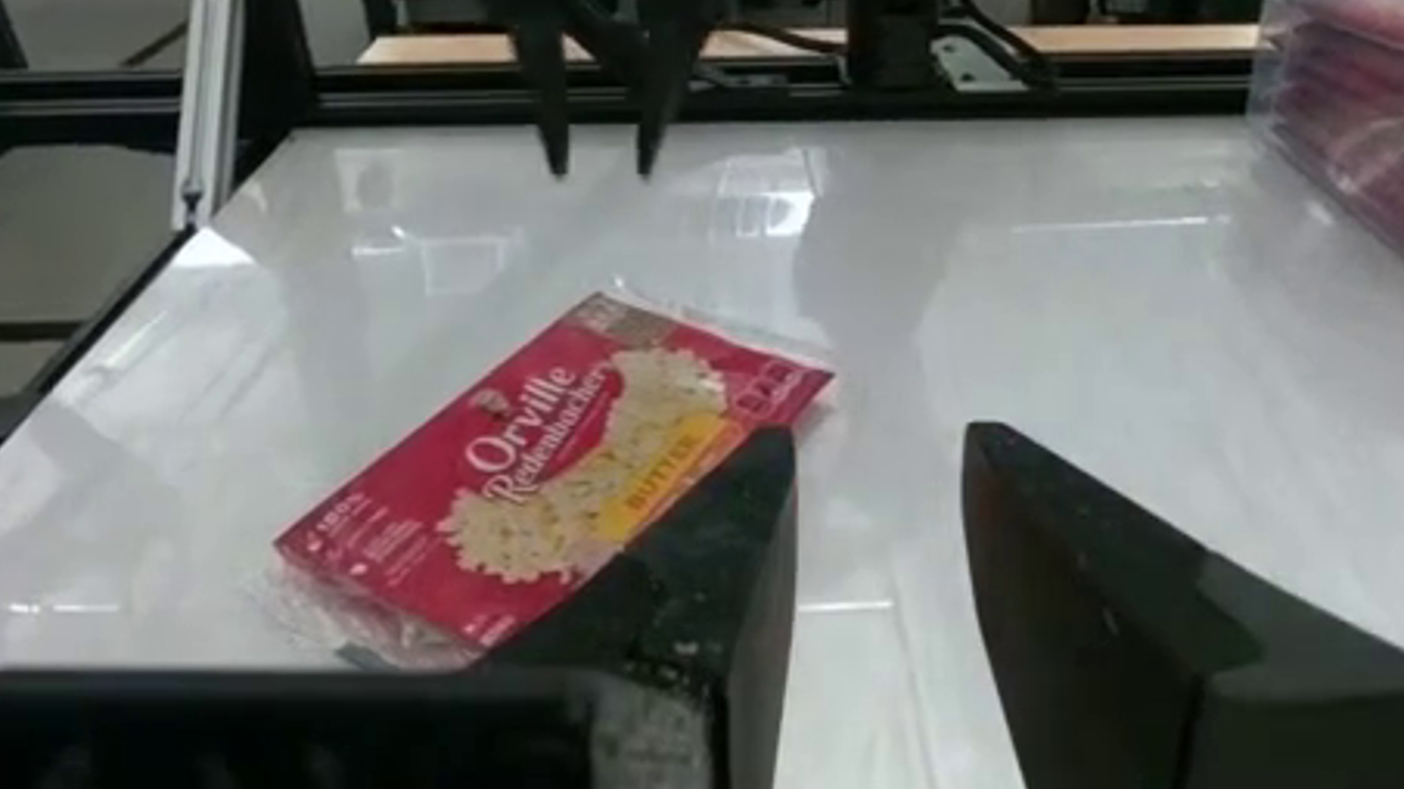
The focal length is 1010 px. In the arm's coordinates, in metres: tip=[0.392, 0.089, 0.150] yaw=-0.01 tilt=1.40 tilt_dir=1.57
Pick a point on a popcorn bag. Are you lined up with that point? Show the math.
Popcorn bag: pixel (501, 504)
Spot straight below the gripper: below the image
Offset right in the image: about -0.099 m
Offset up in the image: about 0.140 m
Image right, in the arm's axes = (cos(yaw), sin(yaw)) = (cos(-0.01), sin(-0.01)) = (1.000, -0.010)
Image up, in the arm's axes = (-sin(yaw), cos(yaw)) = (0.010, 1.000)
Move = offset right * image right + offset up * image up = -0.099 * (1.000, -0.010) + 0.140 * (0.010, 1.000) = (-0.098, 0.141) m
Goal = tip + move = (0.392, 0.089) + (-0.098, 0.141) = (0.294, 0.230) m
Length of the move = sqrt((-0.098)^2 + 0.141^2) = 0.172 m
Lined up (within 0.02 m)? 0.172 >= 0.02, so no
